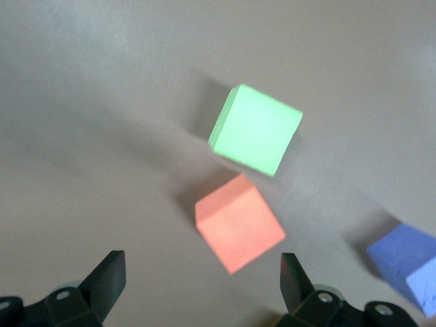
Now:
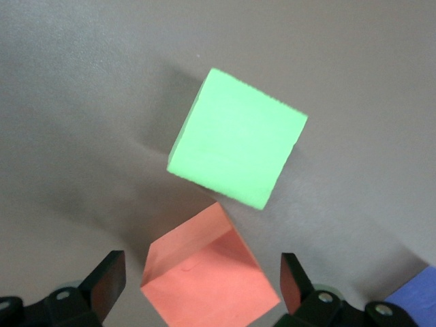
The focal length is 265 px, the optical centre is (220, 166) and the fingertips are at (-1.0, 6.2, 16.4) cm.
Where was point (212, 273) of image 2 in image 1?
[240, 220]
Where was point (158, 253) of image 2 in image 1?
[204, 207]
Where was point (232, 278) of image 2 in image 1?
[254, 222]
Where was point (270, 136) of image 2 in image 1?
[278, 128]
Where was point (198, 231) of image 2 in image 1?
[230, 193]
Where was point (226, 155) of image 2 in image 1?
[250, 141]
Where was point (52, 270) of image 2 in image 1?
[129, 222]
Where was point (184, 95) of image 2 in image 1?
[218, 98]
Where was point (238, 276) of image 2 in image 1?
[258, 221]
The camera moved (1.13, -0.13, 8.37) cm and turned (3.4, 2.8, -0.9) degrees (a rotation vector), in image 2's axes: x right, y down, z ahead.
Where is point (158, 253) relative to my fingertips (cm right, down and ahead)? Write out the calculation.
Match in image 1: (204, 207)
Lens distortion: small
Corrected for the turn = (204, 207) rotated by (-3.4, -2.8, 0.9) degrees = (190, 223)
Parallax in x = 190 - 158 = 32 px
Pixels from centre = 190 - 220 = -30 px
Depth = (focal length · move right - pixels from centre · move ahead) / parallax = (265 · 1.13 - (-30) · 8.37) / 32 = (299.45 - (-251.1)) / 32 = 550.55 / 32 = 17.2 cm
Right of the camera = (x - centre x) · depth / focal length = (158 - 220) · 17.2 / 265 = -4.0 cm
Down from the camera = (y - centre y) · depth / focal length = (253 - 166) · 17.2 / 265 = 5.6 cm
Offset = (right, down, depth) - fingertips = (-4.0, 5.6, 17.2) - (-1.0, 6.2, 16.4) = (-3.0, -0.6, 0.8) cm
Would closing now pinch that exact spot? maybe
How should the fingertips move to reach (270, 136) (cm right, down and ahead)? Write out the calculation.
Match in image 1: (278, 128)
Lens distortion: small
Corrected for the turn = (278, 128) rotated by (-3.4, -2.8, 0.9) degrees = (265, 145)
Parallax in y = 145 - 136 = 9 px, too small to triangulate
Depth ≈ 14.7 cm
Right of the camera = (x - centre x) · depth / focal length = (270 - 220) · 14.7 / 265 = 2.8 cm
Down from the camera = (y - centre y) · depth / focal length = (136 - 166) · 14.7 / 265 = -1.7 cm
Offset = (right, down, depth) - fingertips = (2.8, -1.7, 14.7) - (-1.0, 6.2, 16.4) = (3.8, -7.9, -1.7) cm
Would closing now pinch that exact spot? no
